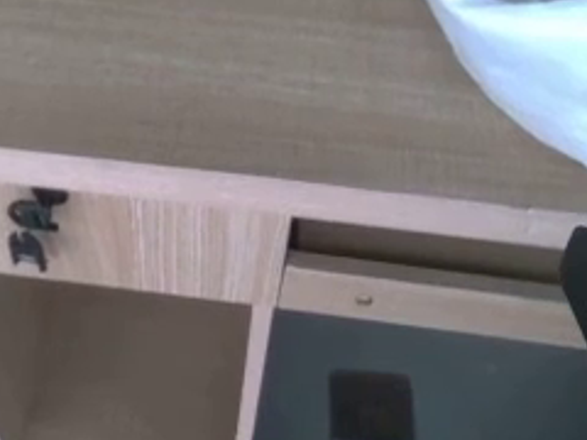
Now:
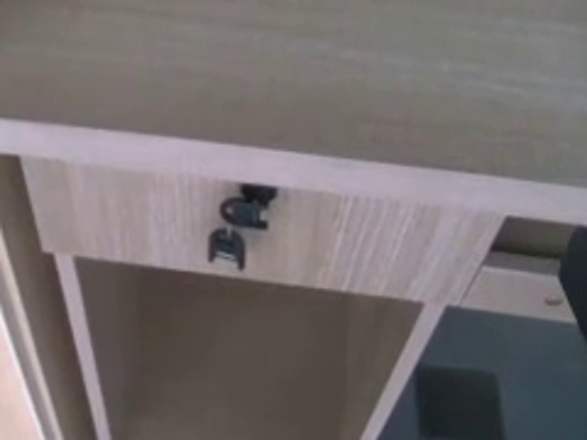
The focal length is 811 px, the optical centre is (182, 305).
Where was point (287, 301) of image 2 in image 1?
[192, 306]
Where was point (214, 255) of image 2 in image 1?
[16, 257]
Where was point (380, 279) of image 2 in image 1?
[193, 281]
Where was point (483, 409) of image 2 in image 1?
[394, 412]
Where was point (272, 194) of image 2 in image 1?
[64, 197]
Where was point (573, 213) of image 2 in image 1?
[344, 213]
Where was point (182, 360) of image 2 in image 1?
[84, 365]
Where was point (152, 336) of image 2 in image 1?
[56, 341]
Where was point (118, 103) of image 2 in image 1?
out of view
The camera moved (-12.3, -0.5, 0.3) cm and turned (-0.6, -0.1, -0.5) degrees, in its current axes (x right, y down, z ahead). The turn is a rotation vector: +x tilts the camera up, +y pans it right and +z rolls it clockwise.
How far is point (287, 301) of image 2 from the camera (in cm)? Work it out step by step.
Match in image 1: (192, 306)
Lens distortion: small
Corrected for the turn = (192, 306) rotated by (0.6, 0.1, 0.5) degrees = (193, 298)
Disparity in x = 193 - 287 = -94 px
Pixels from centre = 193 - 182 = 11 px
Depth = (focal length * move right - pixels from centre * move ahead) / disparity = (811 * (-12.3) - 11 * 0.3) / (-94) = (-9975.3 - 3.3) / (-94) = -9978.6 / (-94) = 106.2 cm
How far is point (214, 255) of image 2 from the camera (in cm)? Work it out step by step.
Match in image 1: (16, 257)
Lens distortion: small
Corrected for the turn = (16, 257) rotated by (0.6, 0.1, 0.5) degrees = (18, 247)
Disparity in x = 18 - 214 = -196 px
Pixels from centre = 18 - 182 = -164 px
Depth = (focal length * move right - pixels from centre * move ahead) / disparity = (811 * (-12.3) - (-164) * 0.3) / (-196) = (-9975.3 - (-49.2)) / (-196) = -9926.1 / (-196) = 50.6 cm
